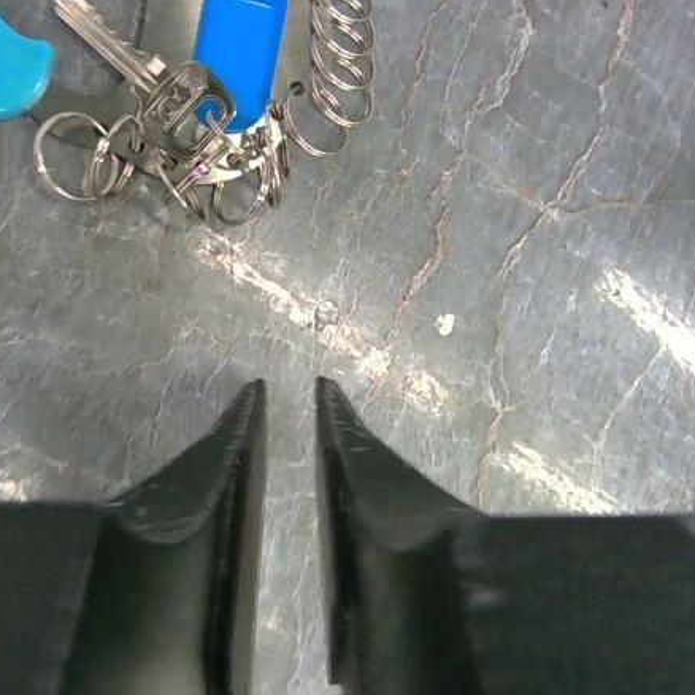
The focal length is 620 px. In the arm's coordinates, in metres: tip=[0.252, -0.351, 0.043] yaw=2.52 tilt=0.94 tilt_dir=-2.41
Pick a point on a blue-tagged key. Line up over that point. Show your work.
Blue-tagged key: pixel (240, 32)
Going straight down, the gripper lands at: (257, 384)
Offset right in the image ≈ -0.008 m
Offset up in the image ≈ 0.097 m
Image right, in the arm's axes = (cos(yaw), sin(yaw)) = (cos(2.52), sin(2.52)) = (-0.813, 0.582)
Image up, in the arm's axes = (-sin(yaw), cos(yaw)) = (-0.582, -0.813)
Move = offset right × image right + offset up × image up = -0.008 × (-0.813, 0.582) + 0.097 × (-0.582, -0.813) = (-0.050, -0.084) m
Target = tip + move = (0.252, -0.351) + (-0.050, -0.084) = (0.202, -0.435) m
Length of the move = √((-0.050)² + (-0.084)²) = 0.098 m
Already lined up (within 0.02 m)? 0.098 ≥ 0.02, so no
